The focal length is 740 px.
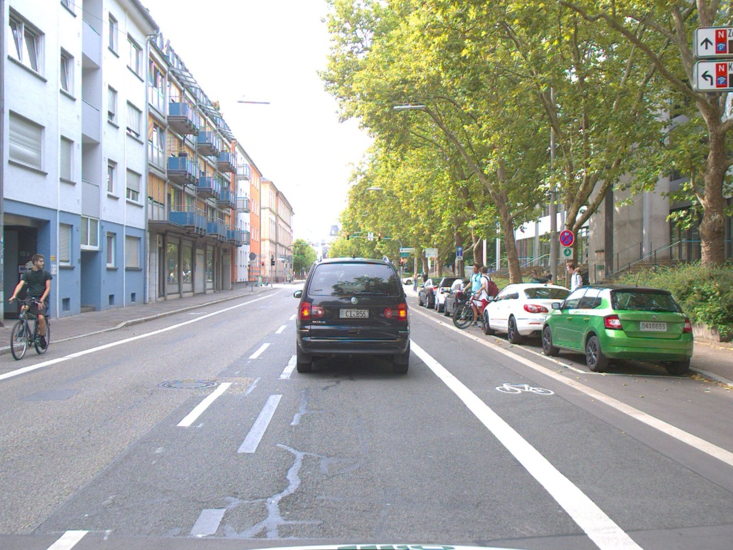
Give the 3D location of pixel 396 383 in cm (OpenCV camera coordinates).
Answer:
(41, 145, 1036)

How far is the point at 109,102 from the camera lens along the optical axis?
2927cm

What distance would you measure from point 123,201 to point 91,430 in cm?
2551

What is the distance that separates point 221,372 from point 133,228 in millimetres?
23198

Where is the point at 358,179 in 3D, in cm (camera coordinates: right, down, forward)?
(-78, -953, 7749)

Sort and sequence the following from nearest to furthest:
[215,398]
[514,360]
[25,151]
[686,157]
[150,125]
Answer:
[215,398] → [514,360] → [686,157] → [25,151] → [150,125]

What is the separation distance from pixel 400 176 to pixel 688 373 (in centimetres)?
4607

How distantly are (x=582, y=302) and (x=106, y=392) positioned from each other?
8.69 metres

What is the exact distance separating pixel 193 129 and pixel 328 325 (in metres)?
33.6

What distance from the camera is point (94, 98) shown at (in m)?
28.4

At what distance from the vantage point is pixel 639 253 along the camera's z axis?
4266cm

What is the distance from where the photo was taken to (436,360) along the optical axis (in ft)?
43.7

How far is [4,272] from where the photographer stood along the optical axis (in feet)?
65.1

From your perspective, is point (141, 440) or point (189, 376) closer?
point (141, 440)

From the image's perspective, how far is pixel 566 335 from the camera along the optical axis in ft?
47.1

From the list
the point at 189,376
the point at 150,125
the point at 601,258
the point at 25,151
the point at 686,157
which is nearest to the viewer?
the point at 189,376

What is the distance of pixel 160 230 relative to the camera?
123 feet

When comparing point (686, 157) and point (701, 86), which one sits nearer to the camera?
point (701, 86)

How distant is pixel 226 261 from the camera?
62911 millimetres

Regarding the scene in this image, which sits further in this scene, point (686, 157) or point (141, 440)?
point (686, 157)

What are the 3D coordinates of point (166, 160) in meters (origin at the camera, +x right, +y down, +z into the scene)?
(-10.62, -5.81, 39.15)

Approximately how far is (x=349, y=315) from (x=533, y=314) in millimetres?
7706

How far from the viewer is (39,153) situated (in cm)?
2264
